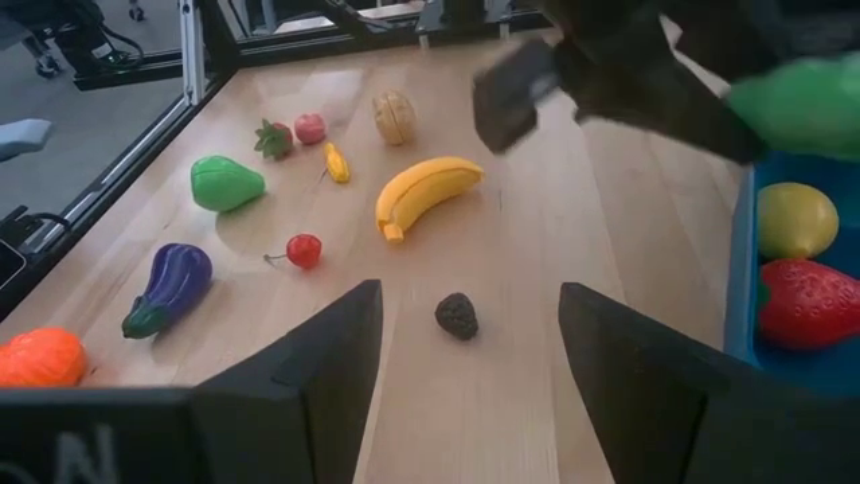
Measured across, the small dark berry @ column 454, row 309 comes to 21 mm.
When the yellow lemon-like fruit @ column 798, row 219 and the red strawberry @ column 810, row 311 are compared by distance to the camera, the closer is the red strawberry.
